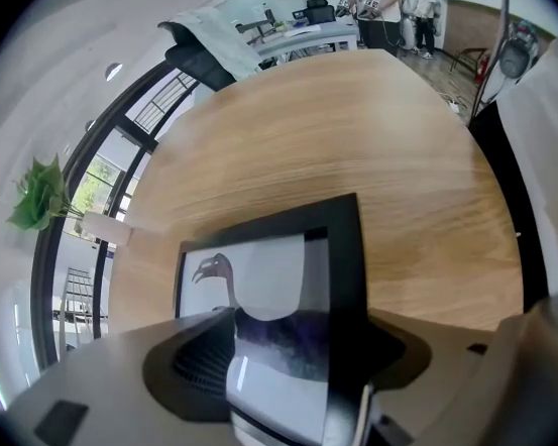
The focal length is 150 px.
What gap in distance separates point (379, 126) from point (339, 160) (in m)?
0.076

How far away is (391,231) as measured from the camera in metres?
0.107

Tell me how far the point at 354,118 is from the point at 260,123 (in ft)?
0.493

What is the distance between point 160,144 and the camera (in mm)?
480

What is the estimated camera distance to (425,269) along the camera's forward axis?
0.085 metres

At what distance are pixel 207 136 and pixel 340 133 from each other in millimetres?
287

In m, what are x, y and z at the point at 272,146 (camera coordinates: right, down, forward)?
(-0.009, -0.106, 0.201)

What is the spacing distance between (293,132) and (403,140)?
0.139 meters

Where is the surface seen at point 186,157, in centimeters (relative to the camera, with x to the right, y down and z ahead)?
(-21.4, -15.1, 31.3)

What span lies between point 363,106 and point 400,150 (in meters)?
0.097

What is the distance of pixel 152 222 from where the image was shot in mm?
282

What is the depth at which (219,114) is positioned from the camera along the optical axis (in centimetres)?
33.4

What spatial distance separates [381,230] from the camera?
0.111 meters

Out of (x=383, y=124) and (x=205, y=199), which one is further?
(x=205, y=199)

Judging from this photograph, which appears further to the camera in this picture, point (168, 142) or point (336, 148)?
point (168, 142)

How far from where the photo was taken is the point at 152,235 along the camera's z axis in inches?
10.45

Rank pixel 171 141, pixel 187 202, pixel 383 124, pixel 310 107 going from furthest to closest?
pixel 171 141 > pixel 187 202 > pixel 310 107 > pixel 383 124

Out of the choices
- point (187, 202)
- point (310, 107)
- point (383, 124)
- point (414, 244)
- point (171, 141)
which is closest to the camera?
point (414, 244)

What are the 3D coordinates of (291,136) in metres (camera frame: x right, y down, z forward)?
(0.015, -0.119, 0.194)

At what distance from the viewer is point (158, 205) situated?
294 mm

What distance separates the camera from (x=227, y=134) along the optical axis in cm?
26.9

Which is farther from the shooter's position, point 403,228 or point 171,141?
point 171,141

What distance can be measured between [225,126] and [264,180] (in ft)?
0.681
